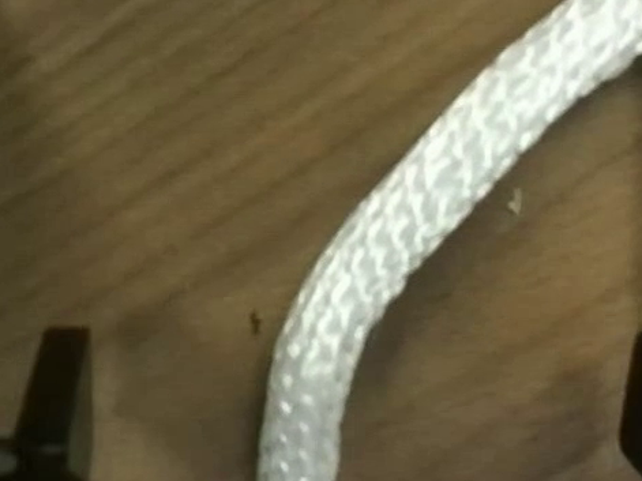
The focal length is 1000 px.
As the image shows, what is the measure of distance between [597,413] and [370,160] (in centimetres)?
6.3

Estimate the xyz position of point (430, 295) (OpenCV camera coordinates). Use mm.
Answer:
(18, 9, 178)

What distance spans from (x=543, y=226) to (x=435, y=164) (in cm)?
2.6

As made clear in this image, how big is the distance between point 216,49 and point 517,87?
48mm

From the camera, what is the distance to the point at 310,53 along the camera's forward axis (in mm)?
164

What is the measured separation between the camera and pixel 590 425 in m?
0.190

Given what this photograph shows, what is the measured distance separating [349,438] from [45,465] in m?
0.080

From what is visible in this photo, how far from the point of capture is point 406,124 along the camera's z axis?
0.558 feet

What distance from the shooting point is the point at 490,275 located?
17.9 centimetres

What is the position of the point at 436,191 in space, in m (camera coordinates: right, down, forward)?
(0.018, -0.008, 0.164)

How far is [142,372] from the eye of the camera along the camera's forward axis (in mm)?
173

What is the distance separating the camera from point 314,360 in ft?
0.549

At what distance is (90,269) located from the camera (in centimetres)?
16.7

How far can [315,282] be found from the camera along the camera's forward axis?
0.168 m
